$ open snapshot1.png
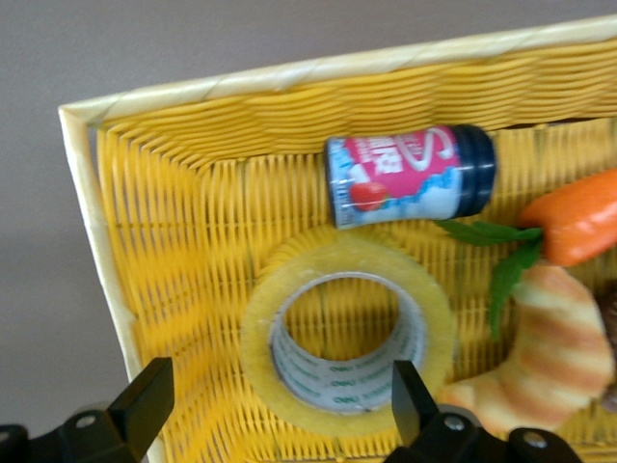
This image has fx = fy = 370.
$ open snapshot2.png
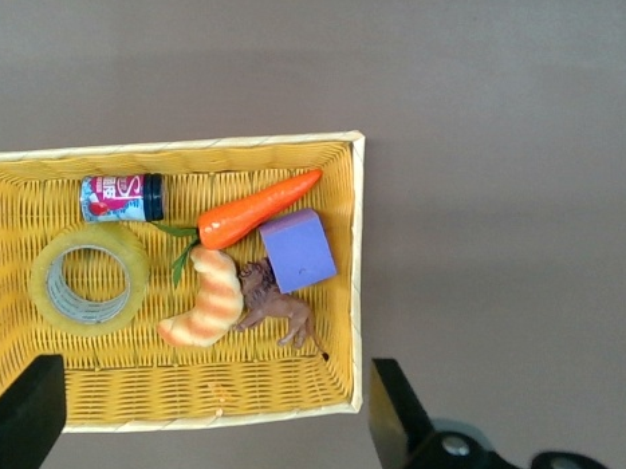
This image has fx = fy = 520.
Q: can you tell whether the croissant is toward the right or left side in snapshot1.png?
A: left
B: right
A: B
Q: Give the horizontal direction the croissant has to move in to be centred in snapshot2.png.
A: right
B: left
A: A
